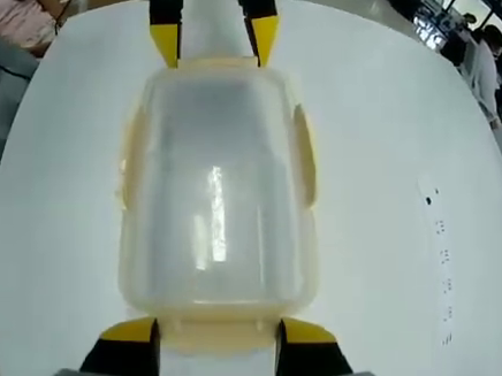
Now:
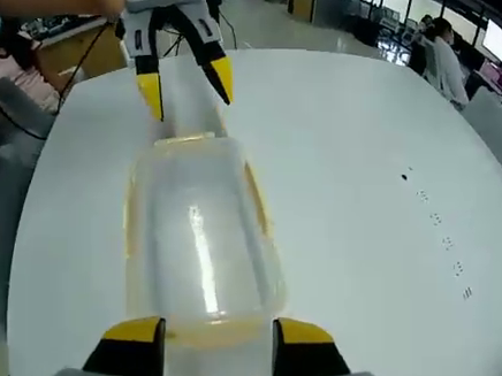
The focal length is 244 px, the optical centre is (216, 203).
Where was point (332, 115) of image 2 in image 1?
[363, 97]
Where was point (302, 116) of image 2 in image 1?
[330, 91]
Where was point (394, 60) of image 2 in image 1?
[426, 39]
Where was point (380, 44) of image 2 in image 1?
[416, 20]
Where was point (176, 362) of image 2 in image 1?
hidden
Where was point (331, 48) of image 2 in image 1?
[364, 12]
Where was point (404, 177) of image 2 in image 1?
[424, 192]
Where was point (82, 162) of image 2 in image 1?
[64, 115]
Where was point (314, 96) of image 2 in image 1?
[347, 67]
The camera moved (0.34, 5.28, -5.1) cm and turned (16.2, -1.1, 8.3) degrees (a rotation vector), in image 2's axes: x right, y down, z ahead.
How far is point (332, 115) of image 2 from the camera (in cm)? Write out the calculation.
Match in image 1: (363, 97)
Lens distortion: too large to triangulate
Depth: about 38.3 cm
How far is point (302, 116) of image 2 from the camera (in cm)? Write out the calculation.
Match in image 1: (330, 91)
Lens distortion: too large to triangulate
Depth: about 37.8 cm
